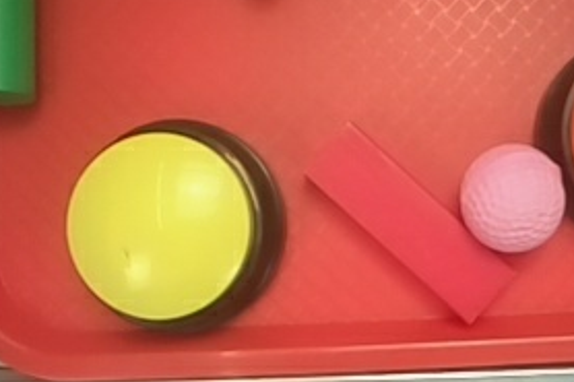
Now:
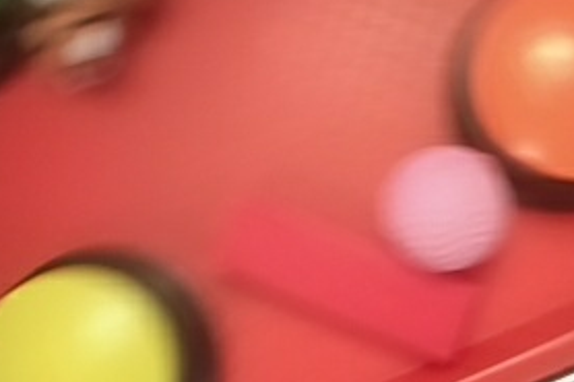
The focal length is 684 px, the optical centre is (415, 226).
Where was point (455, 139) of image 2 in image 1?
[540, 145]
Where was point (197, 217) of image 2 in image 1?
[297, 129]
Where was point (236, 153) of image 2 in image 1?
[348, 87]
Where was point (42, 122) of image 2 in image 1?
[191, 0]
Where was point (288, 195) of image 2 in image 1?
[380, 137]
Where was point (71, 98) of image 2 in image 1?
out of view
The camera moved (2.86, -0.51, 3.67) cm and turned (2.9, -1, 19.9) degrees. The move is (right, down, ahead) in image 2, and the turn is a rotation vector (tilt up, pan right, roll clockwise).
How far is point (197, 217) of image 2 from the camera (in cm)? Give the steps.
In image 1: (297, 129)
Lens distortion: small
With the camera's turn undone = (297, 129) rotated by (-2.9, 1, -19.9) degrees = (290, 207)
Shift in x = 290 - 197 = 93 px
Pixels from centre = 290 - 415 = -125 px
Depth = (focal length × move right - pixels from centre × move ahead) / shift = (684 × 2.86 - (-125) × 3.67) / 93 = (1956.24 - (-458.75)) / 93 = 2414.99 / 93 = 26.0 cm
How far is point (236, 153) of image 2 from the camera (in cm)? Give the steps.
In image 1: (348, 87)
Lens distortion: small
With the camera's turn undone = (348, 87) rotated by (-2.9, 1, -19.9) degrees = (323, 151)
Shift in x = 323 - 236 = 87 px
Pixels from centre = 323 - 415 = -92 px
Depth = (focal length × move right - pixels from centre × move ahead) / shift = (684 × 2.86 - (-92) × 3.67) / 87 = (1956.24 - (-337.64)) / 87 = 2293.88 / 87 = 26.4 cm
